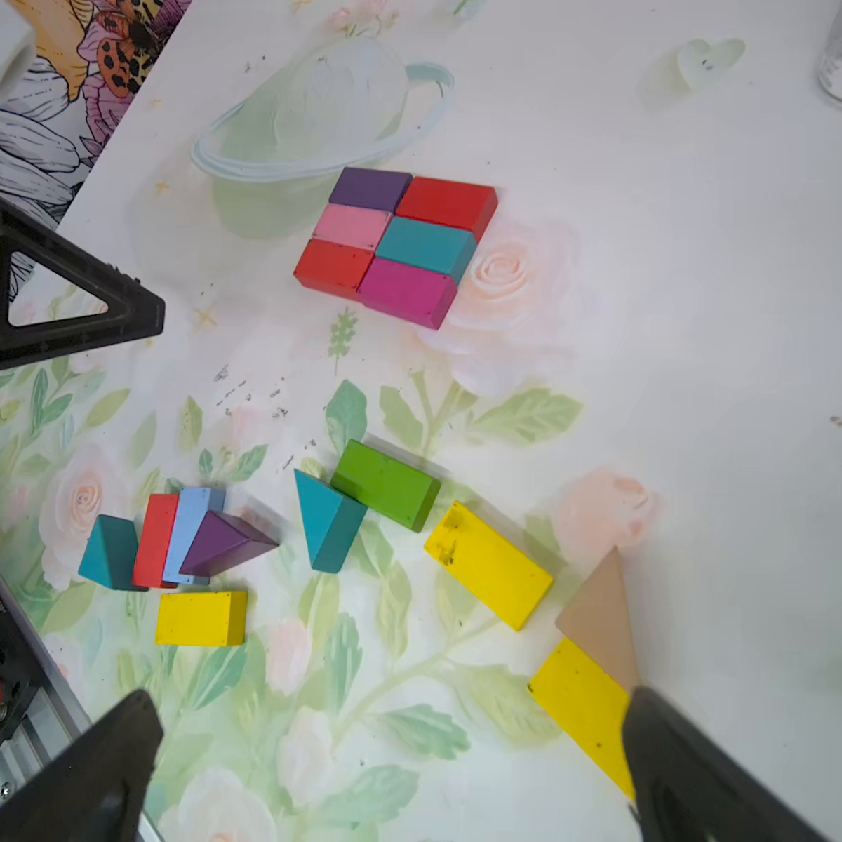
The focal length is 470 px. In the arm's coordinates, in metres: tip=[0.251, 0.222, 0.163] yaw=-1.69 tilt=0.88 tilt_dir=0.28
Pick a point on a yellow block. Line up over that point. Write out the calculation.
Yellow block: pixel (577, 703)
Spot straight below the gripper: (525, 653)
Offset right in the image ≈ 0.023 m
Offset up in the image ≈ -0.016 m
Image right, in the arm's axes = (cos(yaw), sin(yaw)) = (cos(-1.69), sin(-1.69)) = (-0.119, -0.993)
Image up, in the arm's axes = (-sin(yaw), cos(yaw)) = (0.993, -0.119)
Move = offset right · image right + offset up · image up = 0.023 · (-0.119, -0.993) + (-0.016) · (0.993, -0.119) = (-0.019, -0.021) m
New position = tip + move = (0.251, 0.222) + (-0.019, -0.021) = (0.232, 0.201) m
Length of the move = √((-0.019)² + (-0.021)²) = 0.028 m
Lined up before the move (within 0.02 m)? 0.028 ≥ 0.02, so no
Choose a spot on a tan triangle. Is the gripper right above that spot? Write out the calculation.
Tan triangle: pixel (603, 627)
Spot straight below the gripper: (525, 653)
Offset right in the image ≈ 0.037 m
Offset up in the image ≈ 0.012 m
Image right, in the arm's axes = (cos(yaw), sin(yaw)) = (cos(-1.69), sin(-1.69)) = (-0.119, -0.993)
Image up, in the arm's axes = (-sin(yaw), cos(yaw)) = (0.993, -0.119)
Move = offset right · image right + offset up · image up = 0.037 · (-0.119, -0.993) + 0.012 · (0.993, -0.119) = (0.008, -0.038) m
New position = tip + move = (0.251, 0.222) + (0.008, -0.038) = (0.259, 0.184) m
Length of the move = √(0.008² + (-0.038)²) = 0.039 m
Lined up (within 0.02 m)? 0.039 ≥ 0.02, so no
